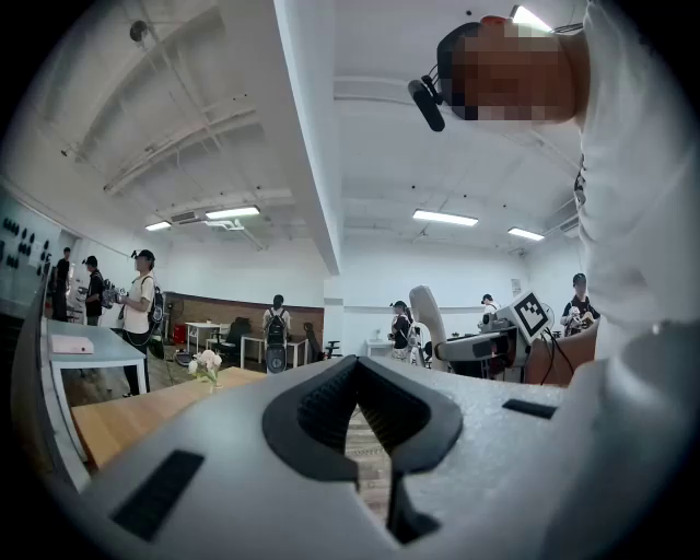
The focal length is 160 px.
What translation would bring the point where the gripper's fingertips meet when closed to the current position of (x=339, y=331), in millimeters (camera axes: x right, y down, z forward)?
(-287, 1106, 3267)

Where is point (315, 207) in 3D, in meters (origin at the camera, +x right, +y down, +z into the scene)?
(-0.321, -0.603, 1.341)

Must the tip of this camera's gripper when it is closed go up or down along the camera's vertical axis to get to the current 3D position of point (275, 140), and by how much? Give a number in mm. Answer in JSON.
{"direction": "up", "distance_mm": 821}

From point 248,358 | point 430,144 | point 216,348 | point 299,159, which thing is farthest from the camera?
point 248,358

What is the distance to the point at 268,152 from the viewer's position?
192.3 cm

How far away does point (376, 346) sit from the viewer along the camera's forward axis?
322.5 centimetres

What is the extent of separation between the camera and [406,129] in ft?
5.364

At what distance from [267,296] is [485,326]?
4.065 meters

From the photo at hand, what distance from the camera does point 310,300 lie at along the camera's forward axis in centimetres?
365.7

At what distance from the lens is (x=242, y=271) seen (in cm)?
371.2

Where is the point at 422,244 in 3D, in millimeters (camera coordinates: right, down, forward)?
(1759, -825, 3937)

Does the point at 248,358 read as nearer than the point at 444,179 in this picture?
No

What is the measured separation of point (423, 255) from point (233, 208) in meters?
4.152

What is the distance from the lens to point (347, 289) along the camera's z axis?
365.7cm

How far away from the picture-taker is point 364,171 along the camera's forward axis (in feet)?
7.687

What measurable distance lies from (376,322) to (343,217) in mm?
2420

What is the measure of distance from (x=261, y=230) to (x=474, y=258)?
557.8cm

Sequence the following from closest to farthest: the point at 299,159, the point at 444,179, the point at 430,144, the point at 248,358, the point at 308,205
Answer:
1. the point at 299,159
2. the point at 308,205
3. the point at 430,144
4. the point at 444,179
5. the point at 248,358

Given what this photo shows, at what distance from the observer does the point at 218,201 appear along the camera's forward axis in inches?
107.68

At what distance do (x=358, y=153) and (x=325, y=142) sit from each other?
3.538 feet

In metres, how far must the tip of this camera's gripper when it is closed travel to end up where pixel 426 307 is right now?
0.179

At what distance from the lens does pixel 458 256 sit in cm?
390.8

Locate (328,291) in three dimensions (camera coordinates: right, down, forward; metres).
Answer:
(-0.508, 0.302, 3.437)

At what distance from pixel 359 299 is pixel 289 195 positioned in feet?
8.307

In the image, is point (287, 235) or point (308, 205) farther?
point (287, 235)

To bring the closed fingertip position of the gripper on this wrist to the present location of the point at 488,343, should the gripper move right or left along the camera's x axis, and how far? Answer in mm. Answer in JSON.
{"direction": "right", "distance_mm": 182}
